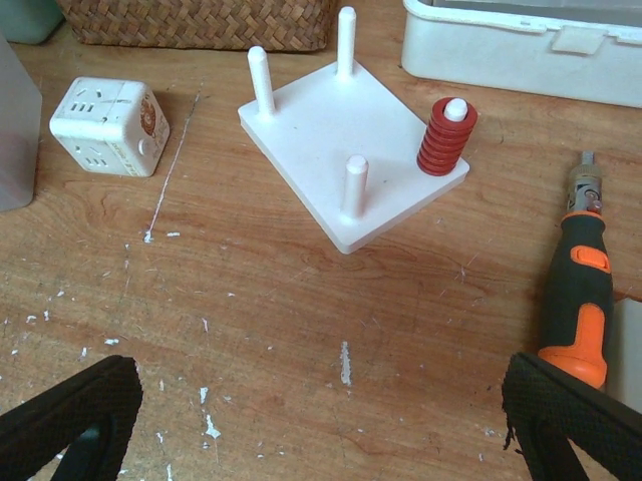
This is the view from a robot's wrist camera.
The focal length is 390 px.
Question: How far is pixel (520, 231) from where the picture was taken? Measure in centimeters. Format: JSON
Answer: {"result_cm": 28.8}

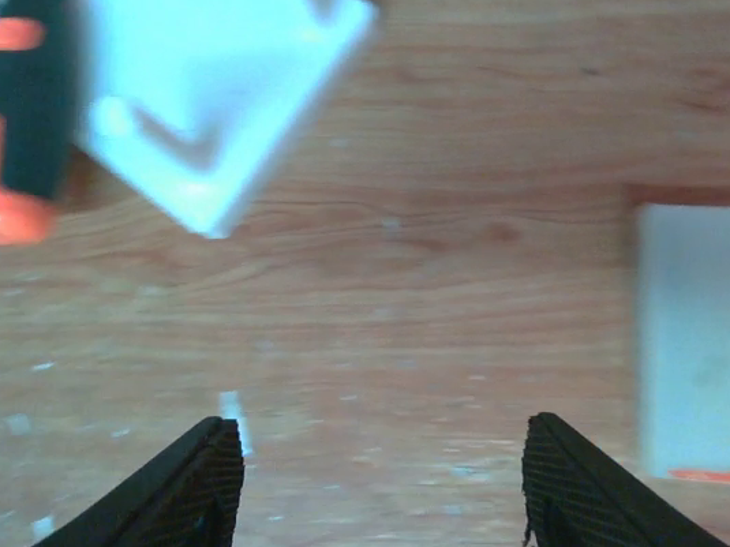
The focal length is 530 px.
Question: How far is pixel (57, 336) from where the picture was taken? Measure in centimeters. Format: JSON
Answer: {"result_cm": 23.5}

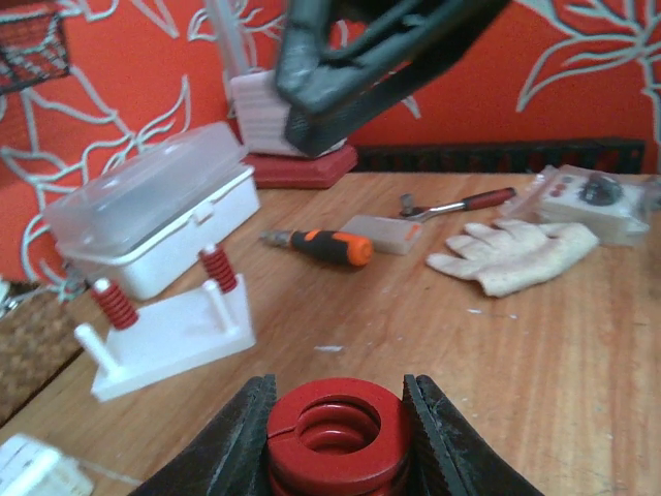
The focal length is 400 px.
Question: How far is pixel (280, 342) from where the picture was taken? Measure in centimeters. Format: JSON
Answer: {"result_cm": 39.9}

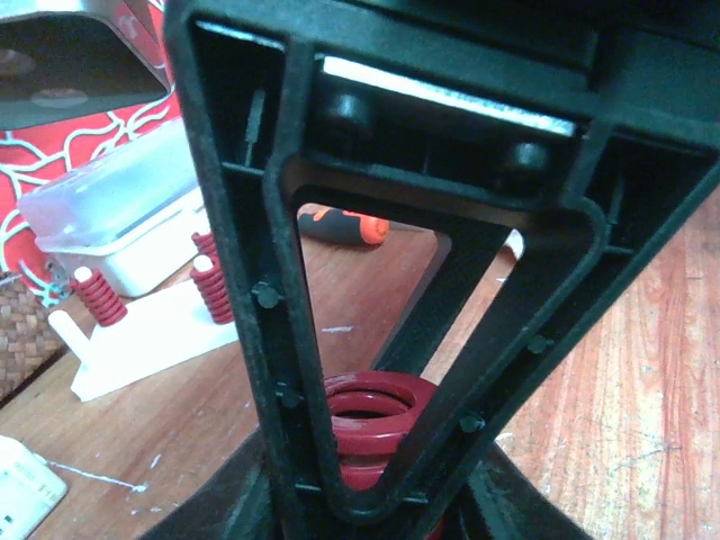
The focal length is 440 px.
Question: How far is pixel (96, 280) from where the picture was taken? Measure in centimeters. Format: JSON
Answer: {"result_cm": 41.6}

